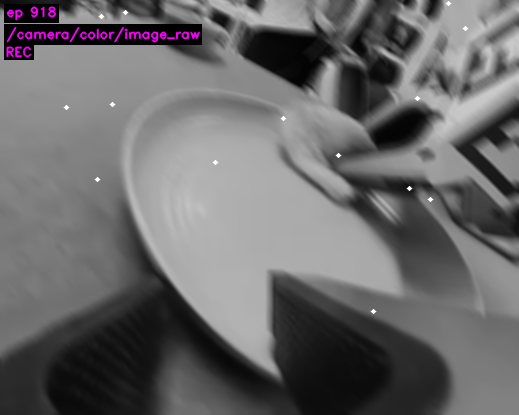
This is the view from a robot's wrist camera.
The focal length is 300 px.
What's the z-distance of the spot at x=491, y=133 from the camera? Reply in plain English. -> It's roughly 12.7 centimeters from the lens.
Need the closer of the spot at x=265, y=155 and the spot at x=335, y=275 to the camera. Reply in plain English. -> Should be the spot at x=335, y=275.
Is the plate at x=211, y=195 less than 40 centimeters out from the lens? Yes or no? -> Yes.
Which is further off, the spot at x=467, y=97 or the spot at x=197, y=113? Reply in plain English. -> The spot at x=197, y=113.
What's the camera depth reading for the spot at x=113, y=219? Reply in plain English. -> Maybe 14.9 centimeters.
